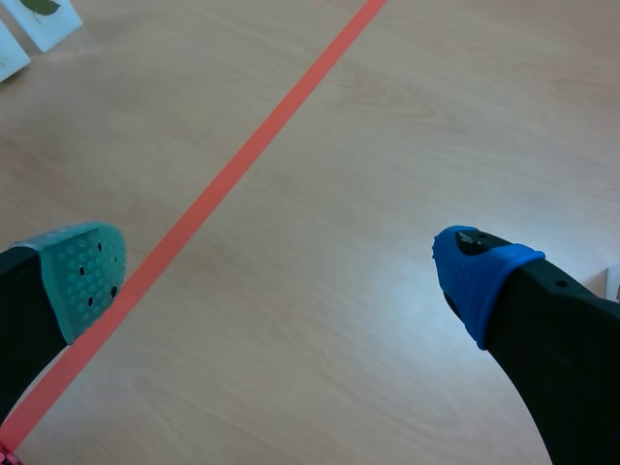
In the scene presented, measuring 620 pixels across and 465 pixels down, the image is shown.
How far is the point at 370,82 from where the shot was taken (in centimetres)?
39.2

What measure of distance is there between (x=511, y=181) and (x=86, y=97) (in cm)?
43.8

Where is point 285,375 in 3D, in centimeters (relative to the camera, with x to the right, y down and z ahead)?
(-2.3, 10.5, 27.5)

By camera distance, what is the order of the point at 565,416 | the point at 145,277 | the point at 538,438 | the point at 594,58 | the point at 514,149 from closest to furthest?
the point at 565,416 < the point at 538,438 < the point at 145,277 < the point at 514,149 < the point at 594,58

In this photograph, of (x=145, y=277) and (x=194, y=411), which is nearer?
(x=194, y=411)

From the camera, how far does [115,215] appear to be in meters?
0.339

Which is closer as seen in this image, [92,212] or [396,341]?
[396,341]

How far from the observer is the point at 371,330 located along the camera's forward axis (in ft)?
0.935

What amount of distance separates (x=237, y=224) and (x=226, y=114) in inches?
4.99

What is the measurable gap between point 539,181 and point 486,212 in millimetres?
59

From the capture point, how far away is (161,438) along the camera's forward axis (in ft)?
0.854

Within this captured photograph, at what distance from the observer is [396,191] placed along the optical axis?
1.101 ft

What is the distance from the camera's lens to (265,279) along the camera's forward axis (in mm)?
307

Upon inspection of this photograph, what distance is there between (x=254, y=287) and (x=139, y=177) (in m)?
0.159

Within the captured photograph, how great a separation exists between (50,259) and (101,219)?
0.289 meters

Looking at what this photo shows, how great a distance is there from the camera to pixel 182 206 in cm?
33.9

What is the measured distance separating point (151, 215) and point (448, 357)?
27.2 cm

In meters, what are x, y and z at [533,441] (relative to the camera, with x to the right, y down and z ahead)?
(0.144, 0.140, 0.248)

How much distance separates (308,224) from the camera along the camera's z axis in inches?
12.85

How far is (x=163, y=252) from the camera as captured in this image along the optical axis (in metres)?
0.321

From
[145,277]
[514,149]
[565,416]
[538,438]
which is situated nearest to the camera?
[565,416]

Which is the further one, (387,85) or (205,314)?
(387,85)

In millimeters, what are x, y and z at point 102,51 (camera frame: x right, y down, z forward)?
(-248, -207, 433)
